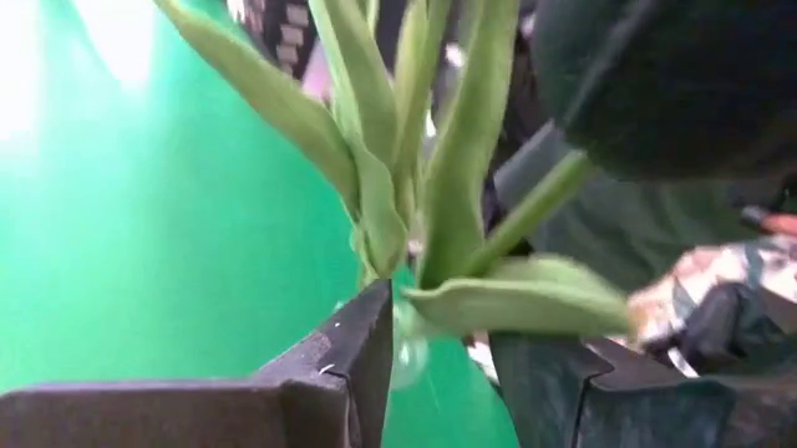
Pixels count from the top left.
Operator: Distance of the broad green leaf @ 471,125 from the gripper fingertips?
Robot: 46mm away.
